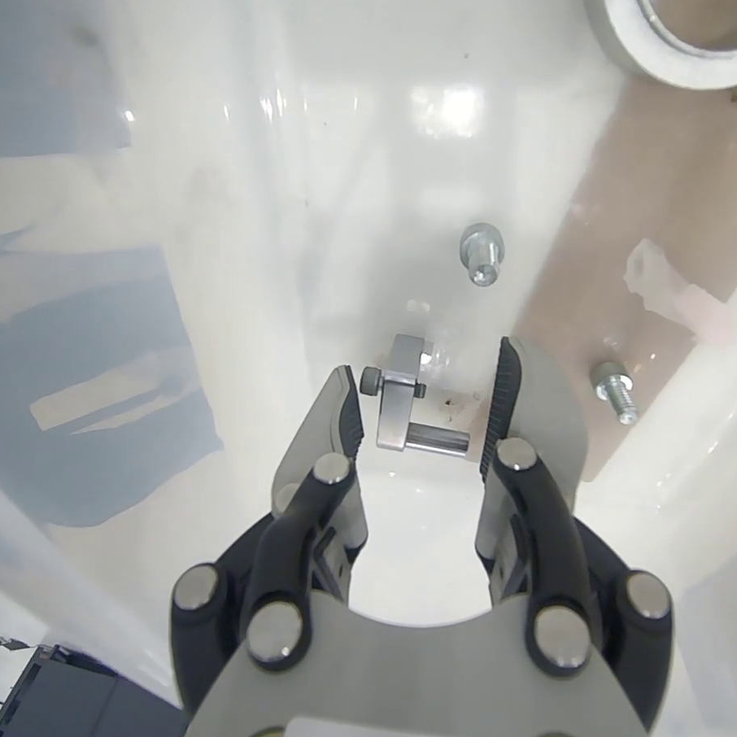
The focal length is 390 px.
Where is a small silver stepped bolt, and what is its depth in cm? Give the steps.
Location: (612, 382)
Opposite edges: (602, 363), (632, 424)
Size in the image = √((632 - 602)² + (424 - 363)²) = 68 px
Real size ≈ 2.4 cm
Distance = focal length × real size / size in the image = 390 × 2.4 / 68 = 13.8 cm
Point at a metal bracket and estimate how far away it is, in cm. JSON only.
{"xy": [399, 388], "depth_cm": 12.8}
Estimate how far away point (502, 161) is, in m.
0.102
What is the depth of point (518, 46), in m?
0.087
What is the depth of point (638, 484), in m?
0.184
